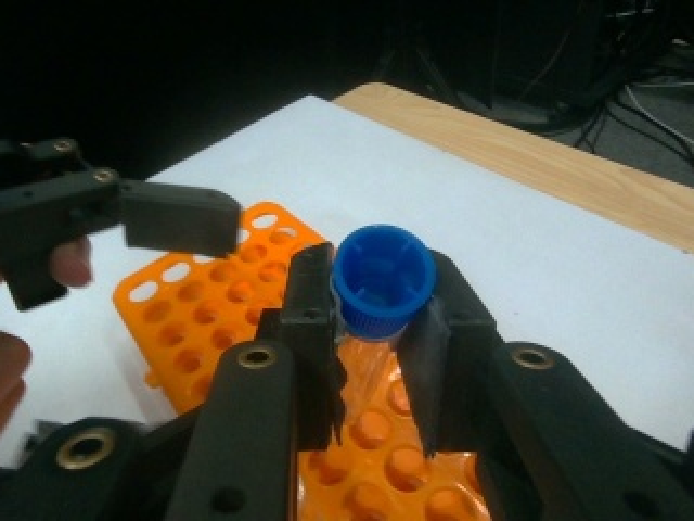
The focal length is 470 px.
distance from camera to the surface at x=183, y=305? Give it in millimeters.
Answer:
Approximately 265 millimeters.
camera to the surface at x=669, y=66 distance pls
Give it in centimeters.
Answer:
169.9 centimeters from the camera.
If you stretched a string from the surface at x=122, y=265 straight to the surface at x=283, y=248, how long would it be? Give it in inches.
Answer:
It's about 6.3 inches.
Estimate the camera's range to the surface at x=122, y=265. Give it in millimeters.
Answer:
368 millimeters.
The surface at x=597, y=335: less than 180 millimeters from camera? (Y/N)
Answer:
N
